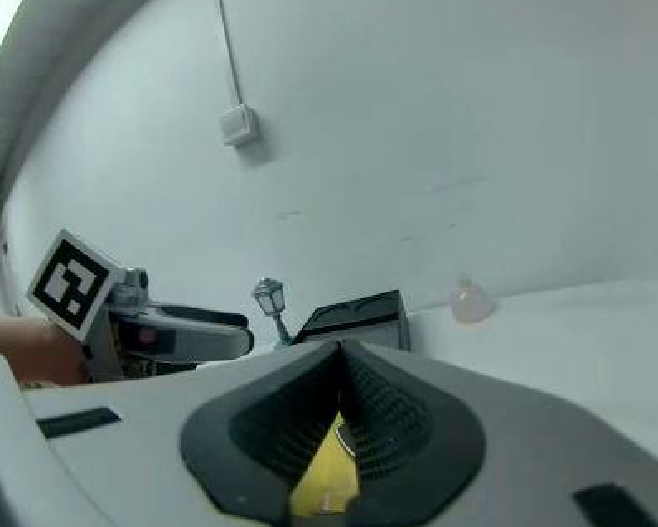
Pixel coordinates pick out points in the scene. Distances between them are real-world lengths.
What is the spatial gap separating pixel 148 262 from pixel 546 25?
4.763 ft

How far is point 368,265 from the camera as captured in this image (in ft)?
1.981

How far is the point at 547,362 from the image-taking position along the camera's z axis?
0.894 feet

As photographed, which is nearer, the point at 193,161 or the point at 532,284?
the point at 532,284

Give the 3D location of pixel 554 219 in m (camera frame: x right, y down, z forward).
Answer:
(0.532, -0.084, 0.453)

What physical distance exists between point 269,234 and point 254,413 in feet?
2.030

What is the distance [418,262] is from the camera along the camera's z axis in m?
0.569

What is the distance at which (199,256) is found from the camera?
74.1cm

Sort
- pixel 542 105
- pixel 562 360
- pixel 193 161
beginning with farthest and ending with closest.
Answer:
pixel 193 161 → pixel 542 105 → pixel 562 360

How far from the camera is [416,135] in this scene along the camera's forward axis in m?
0.499

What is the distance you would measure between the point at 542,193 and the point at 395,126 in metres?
0.389

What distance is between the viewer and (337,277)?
633 millimetres

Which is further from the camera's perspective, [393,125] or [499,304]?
[393,125]

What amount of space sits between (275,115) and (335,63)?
0.673 feet

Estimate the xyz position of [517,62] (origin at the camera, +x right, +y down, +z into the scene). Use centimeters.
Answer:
(45.5, -47.0, 38.0)

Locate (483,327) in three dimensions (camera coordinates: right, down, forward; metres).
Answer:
(0.287, 0.130, 0.425)

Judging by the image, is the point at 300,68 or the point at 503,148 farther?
the point at 300,68

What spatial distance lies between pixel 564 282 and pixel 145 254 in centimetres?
130.2

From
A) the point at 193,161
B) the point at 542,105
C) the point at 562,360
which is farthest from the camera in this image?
the point at 193,161

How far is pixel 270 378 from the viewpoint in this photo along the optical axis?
0.081 m

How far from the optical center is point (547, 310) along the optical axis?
0.371 metres

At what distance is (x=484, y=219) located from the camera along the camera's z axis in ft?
1.650

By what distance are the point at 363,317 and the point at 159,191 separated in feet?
2.509
